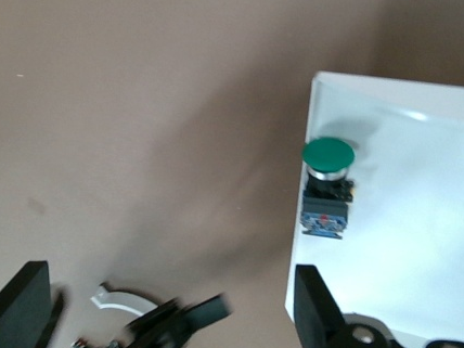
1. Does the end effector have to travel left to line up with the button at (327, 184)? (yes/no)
no
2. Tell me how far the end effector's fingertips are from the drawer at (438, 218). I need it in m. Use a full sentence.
From the end effector fingertips to the drawer at (438, 218) it is 0.260 metres.
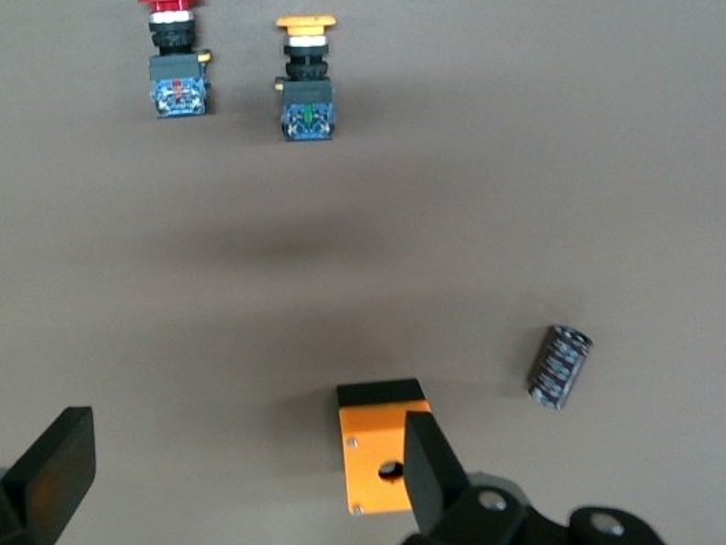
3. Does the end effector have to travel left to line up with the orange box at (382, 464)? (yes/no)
no
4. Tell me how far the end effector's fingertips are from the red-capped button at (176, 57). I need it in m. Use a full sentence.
From the end effector fingertips to the red-capped button at (176, 57) it is 0.255 metres.
